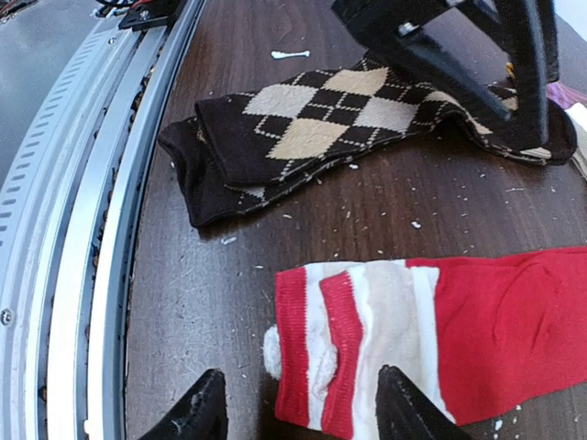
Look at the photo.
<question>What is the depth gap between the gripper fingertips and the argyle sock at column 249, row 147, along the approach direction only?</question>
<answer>About 11.4 centimetres, forward only.</answer>
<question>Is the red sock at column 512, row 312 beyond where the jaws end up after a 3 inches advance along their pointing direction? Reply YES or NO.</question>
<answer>NO</answer>
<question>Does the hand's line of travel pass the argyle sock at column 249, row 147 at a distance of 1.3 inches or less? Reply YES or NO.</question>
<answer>NO</answer>
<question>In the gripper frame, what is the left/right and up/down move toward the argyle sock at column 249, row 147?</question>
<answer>Go 2.9 centimetres left and 5.5 centimetres up.</answer>
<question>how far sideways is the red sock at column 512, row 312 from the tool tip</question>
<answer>Approximately 11.1 centimetres right.</answer>
